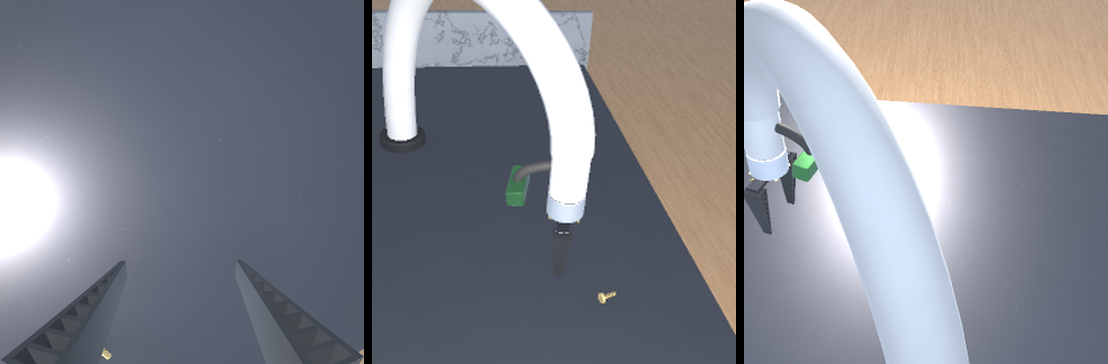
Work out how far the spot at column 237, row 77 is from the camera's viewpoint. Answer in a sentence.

The range from the camera to the spot at column 237, row 77 is 12.4 centimeters.

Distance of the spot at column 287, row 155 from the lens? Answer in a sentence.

The spot at column 287, row 155 lies at roughly 13.0 centimeters from the camera.

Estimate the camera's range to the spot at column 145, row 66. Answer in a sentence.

Seen from the camera, the spot at column 145, row 66 lies at a depth of 12.1 centimeters.

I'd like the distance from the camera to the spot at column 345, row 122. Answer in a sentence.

The distance from the camera to the spot at column 345, row 122 is 12.9 centimeters.

